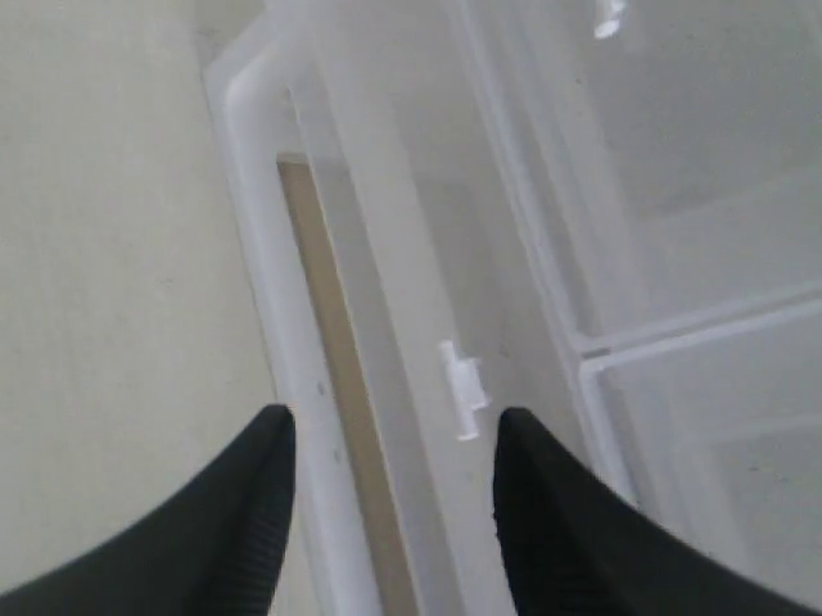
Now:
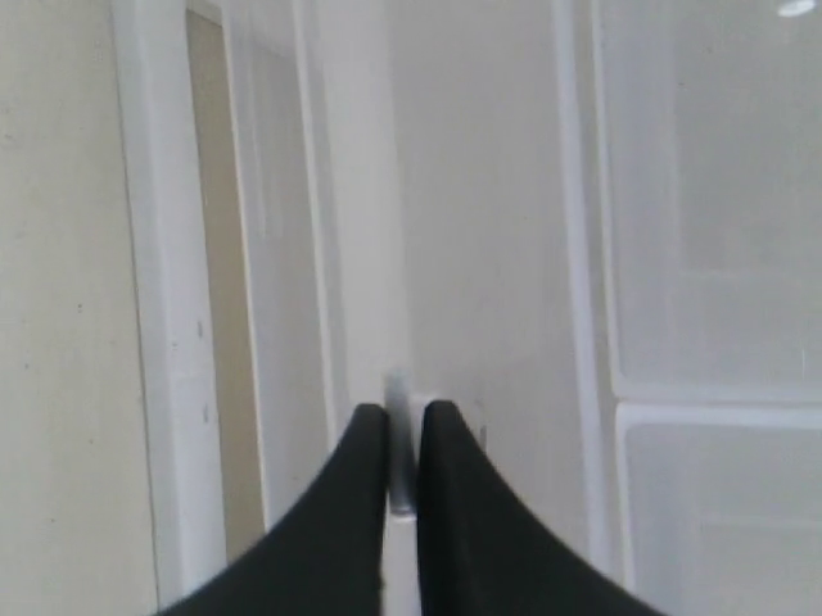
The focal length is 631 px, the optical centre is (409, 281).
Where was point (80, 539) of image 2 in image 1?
hidden
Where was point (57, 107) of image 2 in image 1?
[168, 270]
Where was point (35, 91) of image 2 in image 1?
[152, 264]
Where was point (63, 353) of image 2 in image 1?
[197, 435]
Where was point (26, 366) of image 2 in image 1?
[172, 446]
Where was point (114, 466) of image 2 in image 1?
hidden
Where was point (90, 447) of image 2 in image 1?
hidden
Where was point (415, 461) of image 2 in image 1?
on the gripper
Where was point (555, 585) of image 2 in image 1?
on the gripper
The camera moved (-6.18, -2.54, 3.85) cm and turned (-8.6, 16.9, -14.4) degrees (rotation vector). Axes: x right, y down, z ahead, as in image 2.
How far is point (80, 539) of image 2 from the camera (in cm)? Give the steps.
Match in image 1: hidden, so can't triangulate
Estimated depth ≈ 17.3 cm
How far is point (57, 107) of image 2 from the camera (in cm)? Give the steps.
Match in image 1: (168, 270)
Lens distortion: small
With the camera's turn undone = (168, 270) rotated by (8.6, -16.9, 14.4) degrees = (-61, 64)
Disparity in x = -61 - 57 = -118 px
Pixels from centre = -61 - 409 = -470 px
Depth = (focal length · move right - pixels from centre · move ahead) / disparity = (631 · (-6.18) - (-470) · 3.85) / (-118) = (-3899.58 - (-1809.5)) / (-118) = -2090.08 / (-118) = 17.7 cm
